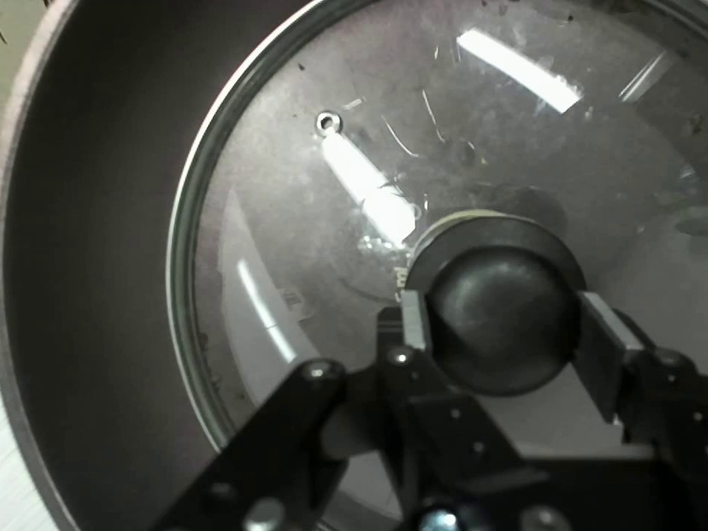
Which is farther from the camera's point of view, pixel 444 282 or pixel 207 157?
pixel 207 157

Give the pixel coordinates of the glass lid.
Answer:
[515,177]

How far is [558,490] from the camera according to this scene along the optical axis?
0.078 metres

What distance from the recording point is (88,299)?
8.58 inches

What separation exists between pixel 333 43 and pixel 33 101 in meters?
0.106

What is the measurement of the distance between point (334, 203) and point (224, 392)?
97 millimetres

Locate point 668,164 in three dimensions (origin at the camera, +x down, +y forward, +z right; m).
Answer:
(-0.039, 0.200, 0.122)

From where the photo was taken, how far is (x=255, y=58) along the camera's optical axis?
0.708 ft

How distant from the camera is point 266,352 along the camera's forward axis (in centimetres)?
23.8

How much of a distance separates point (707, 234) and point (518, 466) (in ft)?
0.544

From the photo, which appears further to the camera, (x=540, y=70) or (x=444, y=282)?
(x=540, y=70)

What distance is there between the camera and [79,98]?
0.629 feet

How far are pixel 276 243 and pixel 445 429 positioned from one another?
15.2cm

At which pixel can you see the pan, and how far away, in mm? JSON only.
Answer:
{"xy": [86, 257], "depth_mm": 215}

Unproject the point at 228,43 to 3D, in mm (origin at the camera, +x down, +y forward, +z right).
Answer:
(-84, 208, -47)

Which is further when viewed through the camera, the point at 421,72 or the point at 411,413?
the point at 421,72

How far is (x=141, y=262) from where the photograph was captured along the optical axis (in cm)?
23.2

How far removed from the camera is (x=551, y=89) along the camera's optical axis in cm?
20.5

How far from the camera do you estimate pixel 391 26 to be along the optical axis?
212mm
